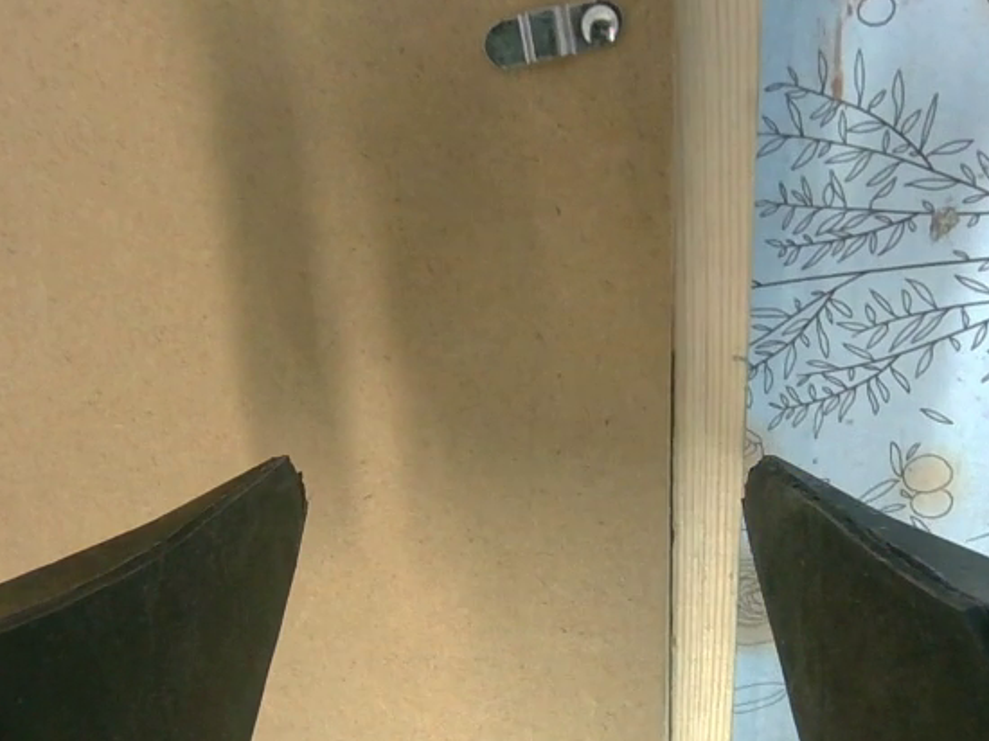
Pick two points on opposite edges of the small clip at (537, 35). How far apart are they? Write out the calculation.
True size ≈ 2.6 cm
Edges: (487, 47), (622, 17)
Size in the image = √((622 − 487)² + (47 − 17)²) = 138 px
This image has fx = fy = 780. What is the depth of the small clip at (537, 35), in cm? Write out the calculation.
Distance = focal length × true size / size in the image = 780 × 2.6 / 138 = 14.7 cm
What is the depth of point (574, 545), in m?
0.18
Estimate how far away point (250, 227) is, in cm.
17.1
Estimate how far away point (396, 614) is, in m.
0.20
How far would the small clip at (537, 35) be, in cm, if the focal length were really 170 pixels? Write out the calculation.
Distance = focal length × true size / size in the image = 170 × 2.6 / 138 = 3.2 cm
